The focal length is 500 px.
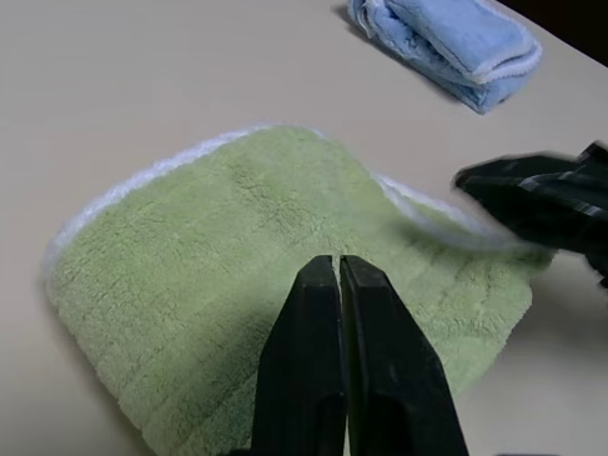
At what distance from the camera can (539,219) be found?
0.561 ft

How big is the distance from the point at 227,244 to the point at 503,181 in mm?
95

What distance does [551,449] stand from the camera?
0.219m

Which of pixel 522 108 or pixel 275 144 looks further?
pixel 522 108

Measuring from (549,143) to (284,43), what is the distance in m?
0.235

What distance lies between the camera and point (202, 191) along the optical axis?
0.195 metres

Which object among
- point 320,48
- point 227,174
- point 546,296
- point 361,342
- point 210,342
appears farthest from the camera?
point 320,48

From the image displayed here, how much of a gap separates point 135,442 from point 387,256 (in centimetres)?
11.2

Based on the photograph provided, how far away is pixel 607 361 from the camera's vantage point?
10.47 inches

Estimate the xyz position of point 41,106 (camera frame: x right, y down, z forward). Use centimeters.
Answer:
(-13.9, -6.4, 25.6)

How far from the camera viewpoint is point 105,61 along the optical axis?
299mm

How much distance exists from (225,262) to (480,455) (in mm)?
136

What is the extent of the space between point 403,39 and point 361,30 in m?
0.048

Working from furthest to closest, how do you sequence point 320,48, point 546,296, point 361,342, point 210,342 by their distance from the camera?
point 320,48 → point 546,296 → point 210,342 → point 361,342

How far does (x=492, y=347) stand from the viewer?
0.560ft

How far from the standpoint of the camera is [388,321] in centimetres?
9.3

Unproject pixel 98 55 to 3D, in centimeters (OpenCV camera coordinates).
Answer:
(-12.8, -10.7, 30.1)

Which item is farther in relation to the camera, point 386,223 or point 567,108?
point 567,108

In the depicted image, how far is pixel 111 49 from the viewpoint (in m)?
0.309

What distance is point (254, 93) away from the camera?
0.328 m

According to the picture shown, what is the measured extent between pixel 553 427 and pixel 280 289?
156 mm

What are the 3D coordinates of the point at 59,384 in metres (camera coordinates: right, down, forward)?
(-0.085, 0.054, 0.169)

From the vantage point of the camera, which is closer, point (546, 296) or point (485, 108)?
point (546, 296)
